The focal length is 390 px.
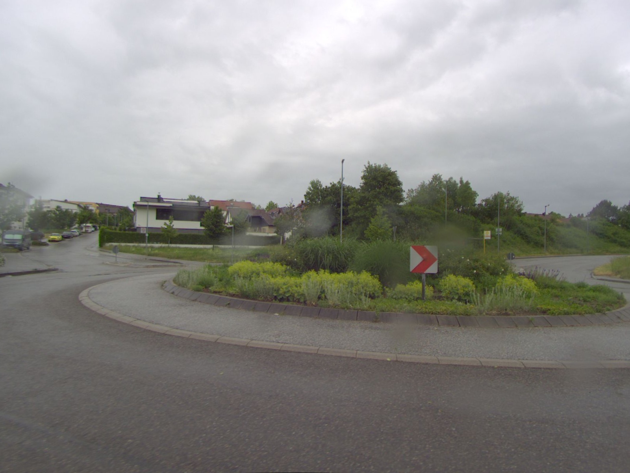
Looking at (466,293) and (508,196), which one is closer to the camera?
(466,293)

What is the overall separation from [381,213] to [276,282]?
1210 inches

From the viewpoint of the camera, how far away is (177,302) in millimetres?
7459

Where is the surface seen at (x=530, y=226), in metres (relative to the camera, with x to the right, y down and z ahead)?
(39.18, -1.83, 72.74)

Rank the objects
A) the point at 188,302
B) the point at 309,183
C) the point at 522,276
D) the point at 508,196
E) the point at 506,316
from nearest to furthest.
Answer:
the point at 506,316, the point at 188,302, the point at 522,276, the point at 309,183, the point at 508,196

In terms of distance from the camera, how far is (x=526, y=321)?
22.3ft

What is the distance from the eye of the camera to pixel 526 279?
930cm

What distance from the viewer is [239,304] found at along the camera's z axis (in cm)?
754

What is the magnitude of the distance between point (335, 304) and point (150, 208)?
6268cm

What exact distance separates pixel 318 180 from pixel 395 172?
553 inches

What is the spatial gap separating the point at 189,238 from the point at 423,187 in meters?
37.2

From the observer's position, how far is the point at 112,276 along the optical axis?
40.9 feet

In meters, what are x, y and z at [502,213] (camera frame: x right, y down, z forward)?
(34.47, -4.15, 73.46)

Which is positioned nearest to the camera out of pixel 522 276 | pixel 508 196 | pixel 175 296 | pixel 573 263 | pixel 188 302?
pixel 188 302

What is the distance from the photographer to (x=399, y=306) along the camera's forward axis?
23.1 ft

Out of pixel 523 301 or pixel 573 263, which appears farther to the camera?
pixel 573 263

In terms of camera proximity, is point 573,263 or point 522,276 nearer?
point 522,276

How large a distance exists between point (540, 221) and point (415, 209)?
4205 centimetres

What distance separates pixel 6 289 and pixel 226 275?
223 inches

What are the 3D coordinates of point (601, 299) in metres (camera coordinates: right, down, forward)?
(6.42, 1.36, 9.03)

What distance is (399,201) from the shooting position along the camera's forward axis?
2220 inches

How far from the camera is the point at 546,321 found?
22.3 ft

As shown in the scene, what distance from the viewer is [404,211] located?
50281 millimetres
